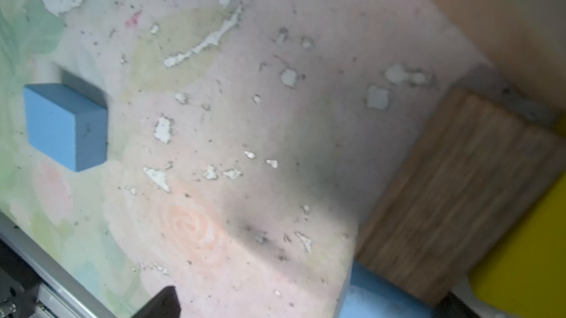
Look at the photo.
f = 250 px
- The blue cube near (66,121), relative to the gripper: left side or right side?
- Left, I think.
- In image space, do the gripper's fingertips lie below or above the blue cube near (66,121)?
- The gripper's fingertips appear below the blue cube near (66,121) in the image.
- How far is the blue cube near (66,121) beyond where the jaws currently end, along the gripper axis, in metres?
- 0.038 m from the fingertips.
